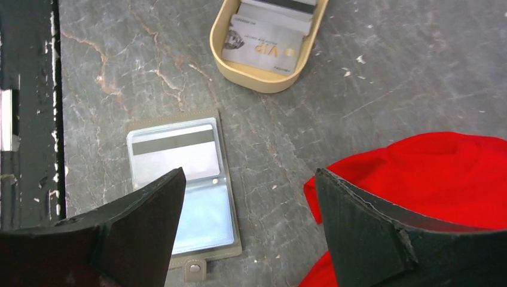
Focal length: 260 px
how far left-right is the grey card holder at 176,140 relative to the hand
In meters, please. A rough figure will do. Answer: Left: 0.08 m
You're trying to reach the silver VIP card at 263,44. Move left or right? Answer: Right
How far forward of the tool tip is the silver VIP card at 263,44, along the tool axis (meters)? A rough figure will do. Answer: 0.19 m
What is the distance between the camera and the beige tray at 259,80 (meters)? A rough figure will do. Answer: 0.26 m
